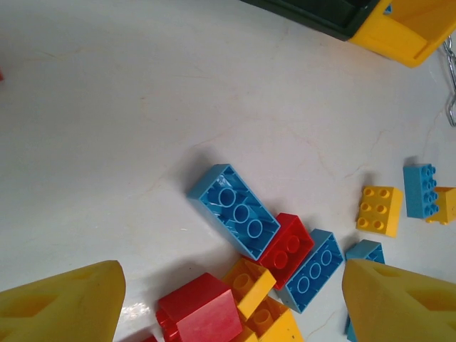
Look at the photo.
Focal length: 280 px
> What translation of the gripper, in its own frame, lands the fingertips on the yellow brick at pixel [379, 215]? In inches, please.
Move the gripper 5.8 in to the right, 3.4 in down and 6.3 in forward.
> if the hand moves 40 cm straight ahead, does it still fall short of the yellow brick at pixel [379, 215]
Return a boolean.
false
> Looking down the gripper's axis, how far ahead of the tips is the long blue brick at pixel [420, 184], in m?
Approx. 0.222 m.
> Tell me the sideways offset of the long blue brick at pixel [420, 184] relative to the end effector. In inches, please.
Around 8.9 in to the right.
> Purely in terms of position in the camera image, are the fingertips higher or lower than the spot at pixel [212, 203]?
The fingertips are lower in the camera image.
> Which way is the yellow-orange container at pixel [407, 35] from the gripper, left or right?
I'd say right.
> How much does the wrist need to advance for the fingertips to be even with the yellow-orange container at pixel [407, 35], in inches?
Close to 9.0 in.
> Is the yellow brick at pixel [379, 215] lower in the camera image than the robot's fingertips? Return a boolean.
False.
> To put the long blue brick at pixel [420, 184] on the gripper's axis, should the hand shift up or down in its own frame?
You'd move down.
